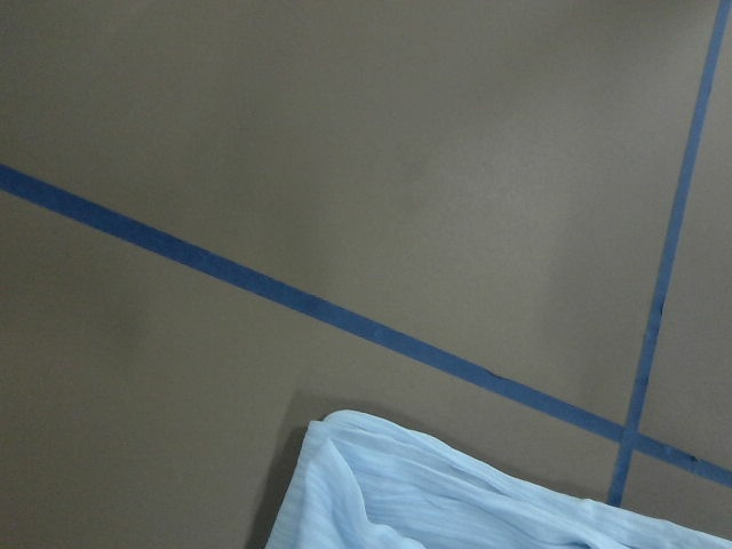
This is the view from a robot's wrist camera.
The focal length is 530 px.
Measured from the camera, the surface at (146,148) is 24 cm away.
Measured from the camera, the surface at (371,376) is 26 cm away.
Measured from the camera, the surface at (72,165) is 23 cm away.
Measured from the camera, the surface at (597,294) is 31 cm away.
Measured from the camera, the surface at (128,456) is 22 cm away.
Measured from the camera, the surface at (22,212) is 22 cm away.
